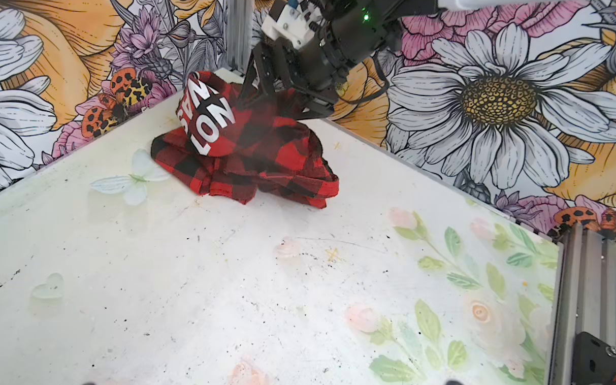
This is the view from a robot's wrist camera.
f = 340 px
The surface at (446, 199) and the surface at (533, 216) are 7 inches apart.
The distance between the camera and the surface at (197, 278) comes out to 17 inches.
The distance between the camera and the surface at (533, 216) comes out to 26 inches.
